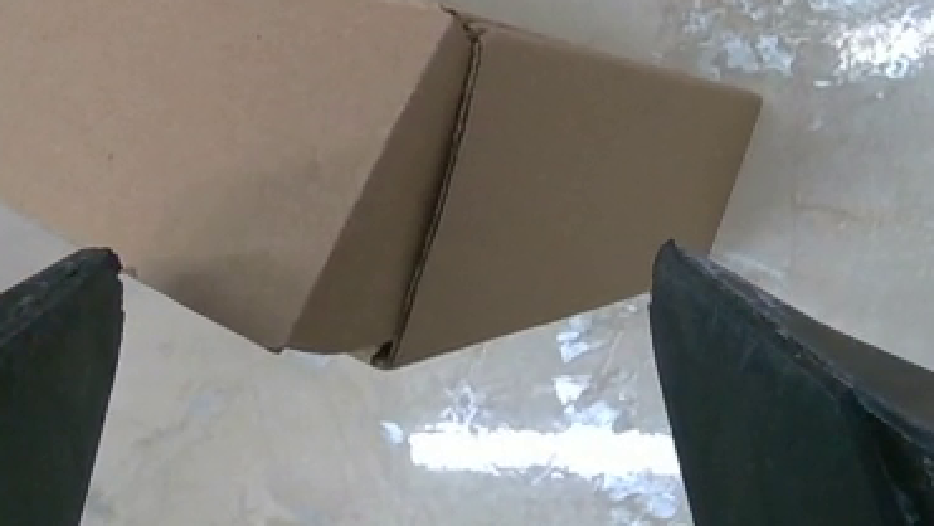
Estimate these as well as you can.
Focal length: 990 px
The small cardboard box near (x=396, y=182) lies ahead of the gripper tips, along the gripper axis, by 1.1 cm.
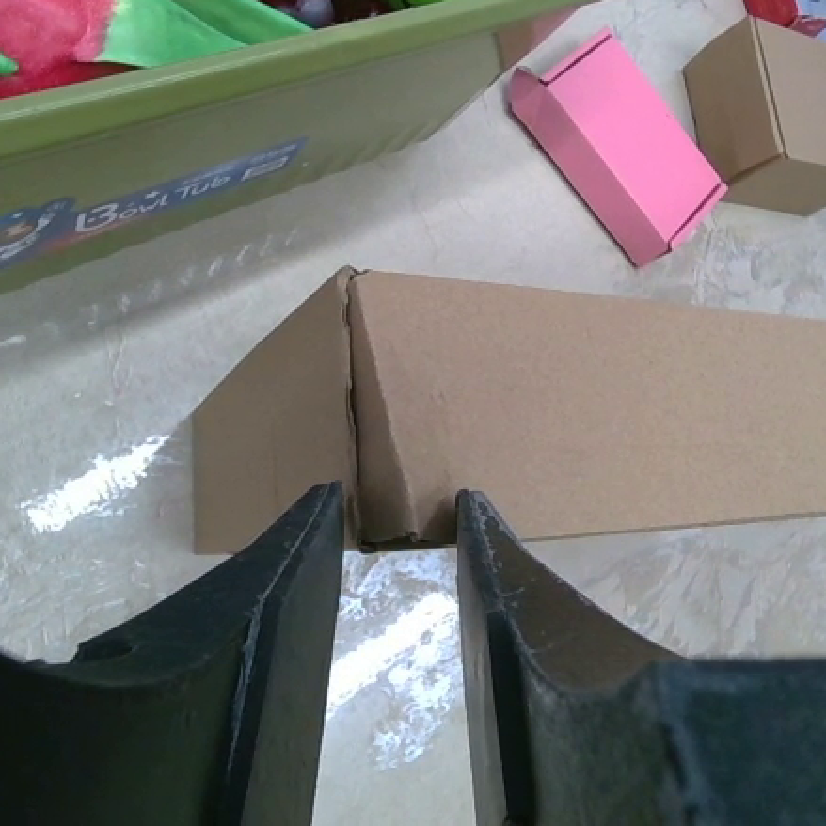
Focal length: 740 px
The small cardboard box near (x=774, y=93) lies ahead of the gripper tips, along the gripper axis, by 36.6 cm.
